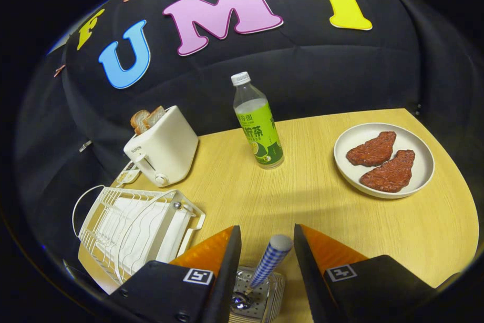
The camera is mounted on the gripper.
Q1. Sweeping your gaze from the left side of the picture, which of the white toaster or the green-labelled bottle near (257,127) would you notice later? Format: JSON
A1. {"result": "the green-labelled bottle"}

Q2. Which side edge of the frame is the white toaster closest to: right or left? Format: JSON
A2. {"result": "left"}

